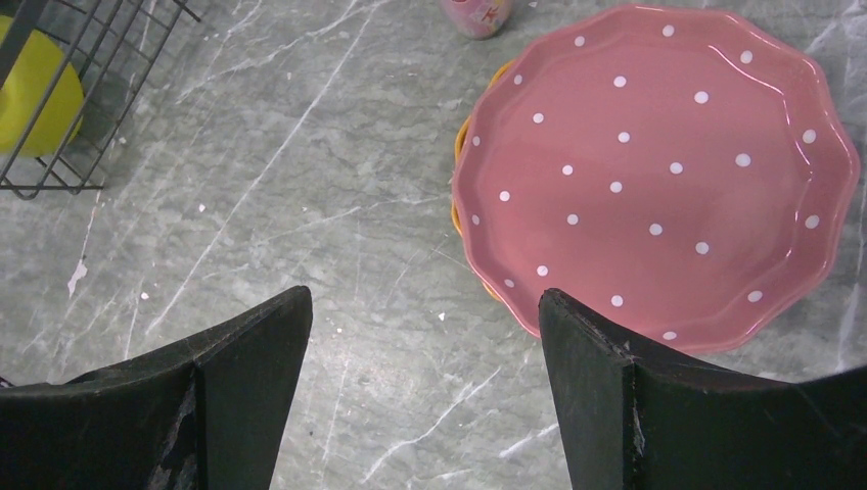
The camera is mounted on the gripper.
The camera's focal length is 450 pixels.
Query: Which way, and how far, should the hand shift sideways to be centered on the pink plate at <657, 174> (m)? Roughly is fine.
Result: right 0.13 meters
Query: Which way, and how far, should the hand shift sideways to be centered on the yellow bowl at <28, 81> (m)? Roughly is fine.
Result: left 0.31 meters
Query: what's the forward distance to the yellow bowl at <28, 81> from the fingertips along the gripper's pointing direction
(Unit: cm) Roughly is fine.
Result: around 23 centimeters
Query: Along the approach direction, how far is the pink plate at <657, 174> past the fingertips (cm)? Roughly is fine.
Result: around 11 centimeters
